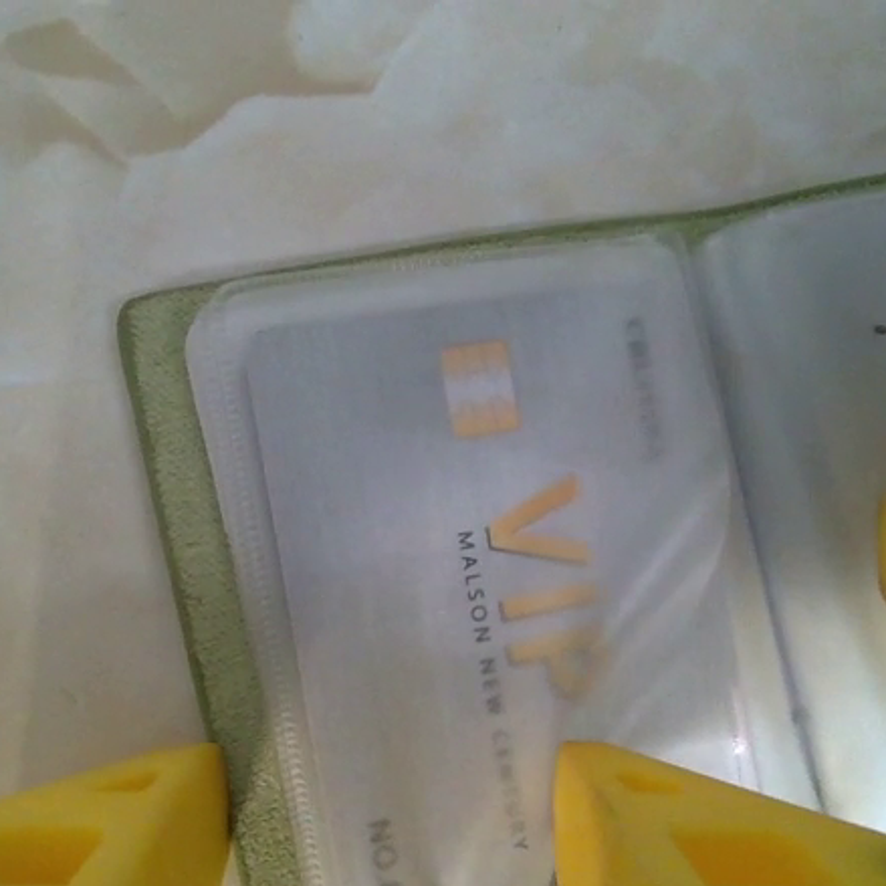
how should u move the fingers to reach the open card holder at (220, 606) (side, height, depth)
left 20 millimetres, up 17 millimetres, forward 11 millimetres
